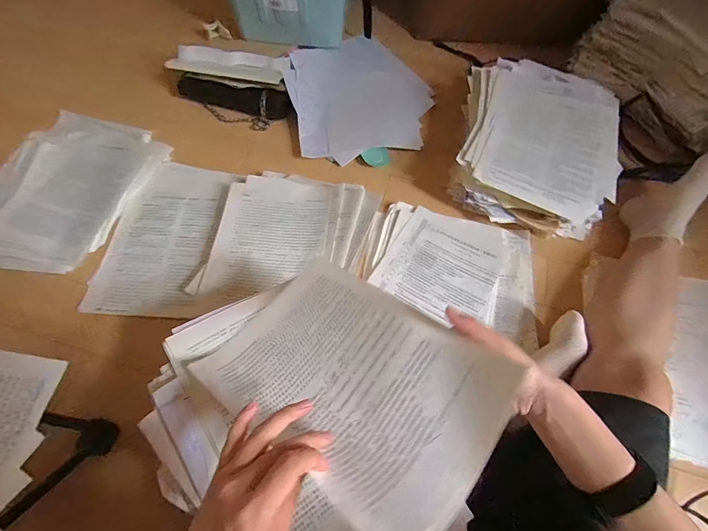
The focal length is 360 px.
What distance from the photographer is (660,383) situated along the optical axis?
45.0 cm

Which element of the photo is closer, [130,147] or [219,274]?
[219,274]

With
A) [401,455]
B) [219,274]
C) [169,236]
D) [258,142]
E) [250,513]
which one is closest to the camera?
[250,513]

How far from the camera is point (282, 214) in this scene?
2.137ft

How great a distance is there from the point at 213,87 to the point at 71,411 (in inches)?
26.13

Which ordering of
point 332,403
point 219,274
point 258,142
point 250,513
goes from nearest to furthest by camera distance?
point 250,513 < point 332,403 < point 219,274 < point 258,142

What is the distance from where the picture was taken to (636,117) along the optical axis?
2.585 ft

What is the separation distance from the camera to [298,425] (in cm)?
31.7

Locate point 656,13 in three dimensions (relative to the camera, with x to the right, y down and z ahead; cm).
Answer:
(59.7, -49.8, 70.2)

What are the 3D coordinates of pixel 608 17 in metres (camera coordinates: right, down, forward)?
(0.549, -0.535, 0.768)

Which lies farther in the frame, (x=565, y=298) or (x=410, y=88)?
(x=410, y=88)

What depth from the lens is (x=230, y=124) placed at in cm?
79.4

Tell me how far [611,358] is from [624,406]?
7.2 cm

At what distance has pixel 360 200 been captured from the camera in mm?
639

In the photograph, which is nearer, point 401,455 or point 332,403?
point 401,455

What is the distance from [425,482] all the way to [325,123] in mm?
702

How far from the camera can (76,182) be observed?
0.673m

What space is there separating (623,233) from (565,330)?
27.1cm

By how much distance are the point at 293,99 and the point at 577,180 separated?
57.7 centimetres

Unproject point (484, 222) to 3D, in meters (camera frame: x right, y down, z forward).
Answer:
(0.248, -0.082, 0.678)

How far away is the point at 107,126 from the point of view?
2.483 feet

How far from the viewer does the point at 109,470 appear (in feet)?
1.494

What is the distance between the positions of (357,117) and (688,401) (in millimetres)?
763
